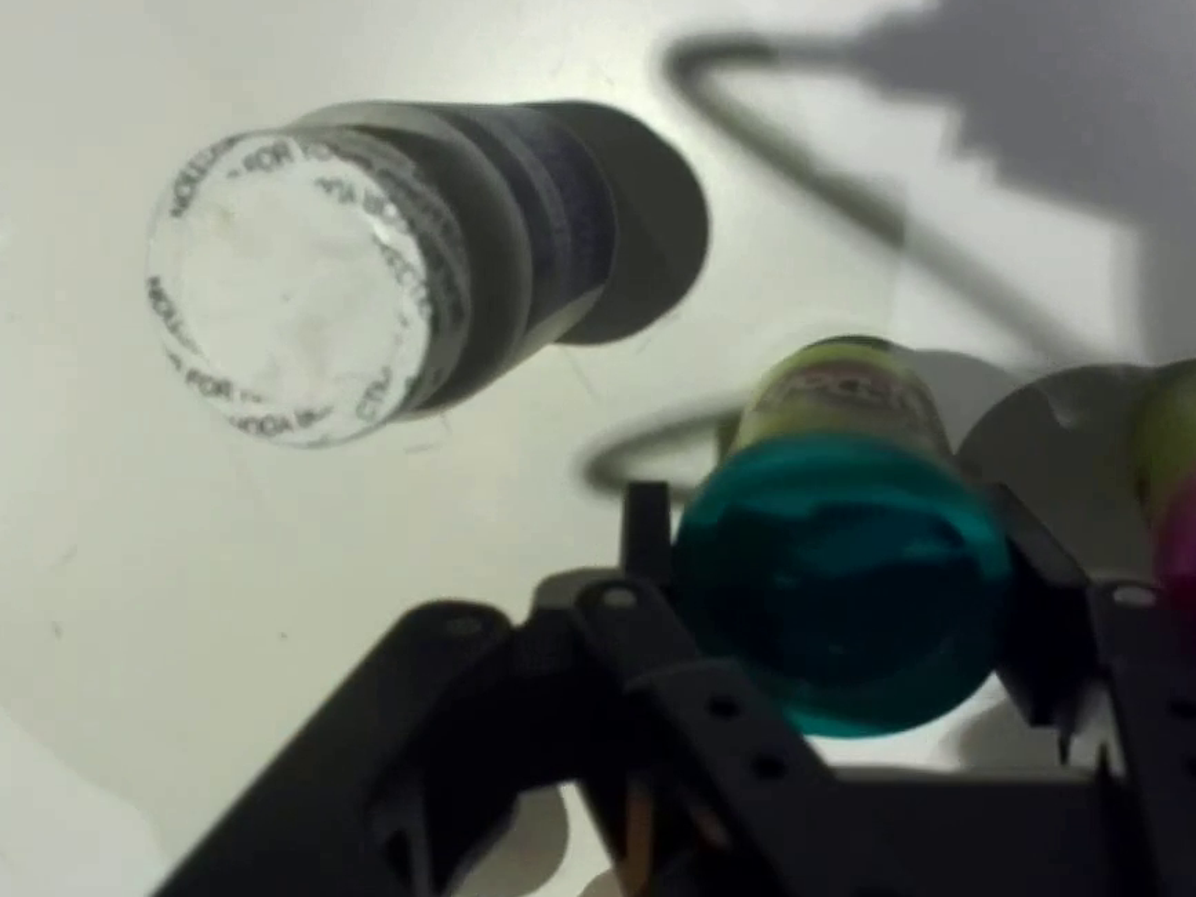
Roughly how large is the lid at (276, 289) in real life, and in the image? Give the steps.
Actual span ≈ 4.1 cm
Opposite edges: (150, 297), (468, 277)
Apparent span = sqrt((468 - 150)^2 + (297 - 277)^2) = 319 px
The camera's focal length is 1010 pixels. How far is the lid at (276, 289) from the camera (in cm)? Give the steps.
Depth = focal length * actual span / apparent span = 1010 * 4.1 / 319 = 13.0 cm
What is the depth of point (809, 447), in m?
0.14
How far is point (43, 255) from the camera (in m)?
0.23
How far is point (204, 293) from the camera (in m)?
0.13
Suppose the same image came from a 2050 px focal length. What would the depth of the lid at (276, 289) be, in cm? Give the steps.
Depth = focal length * actual span / apparent span = 2050 * 4.1 / 319 = 26.3 cm
